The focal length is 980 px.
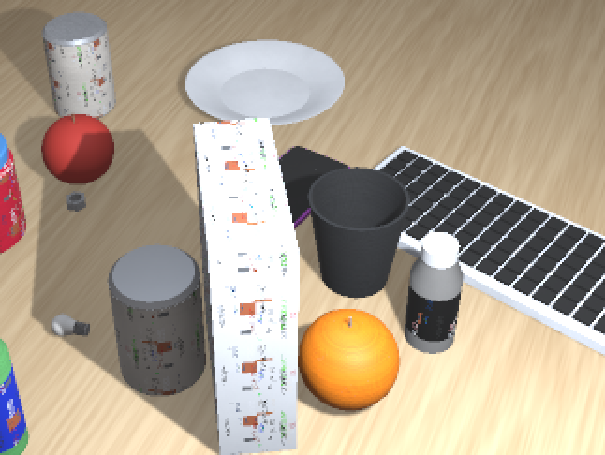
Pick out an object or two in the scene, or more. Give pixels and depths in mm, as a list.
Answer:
- can [158,319]: 765 mm
- keyboard [566,272]: 929 mm

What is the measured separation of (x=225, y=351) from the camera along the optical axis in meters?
0.709

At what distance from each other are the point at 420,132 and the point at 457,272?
1.077ft

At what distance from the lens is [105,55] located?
3.593ft

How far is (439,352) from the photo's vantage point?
87.4 cm

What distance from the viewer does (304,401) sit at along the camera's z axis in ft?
2.724

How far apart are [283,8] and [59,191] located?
47.1cm

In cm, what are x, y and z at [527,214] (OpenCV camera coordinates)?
(22.0, -1.4, 99.5)

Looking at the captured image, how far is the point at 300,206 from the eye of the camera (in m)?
1.007

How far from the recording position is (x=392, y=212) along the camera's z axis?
0.918 m

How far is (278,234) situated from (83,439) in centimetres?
26.3

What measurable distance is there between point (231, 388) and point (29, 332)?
0.242 meters

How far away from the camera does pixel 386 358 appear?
78.8cm

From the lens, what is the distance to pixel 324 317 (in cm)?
80.7

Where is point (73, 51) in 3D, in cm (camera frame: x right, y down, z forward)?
(-25.3, -19.5, 106.3)
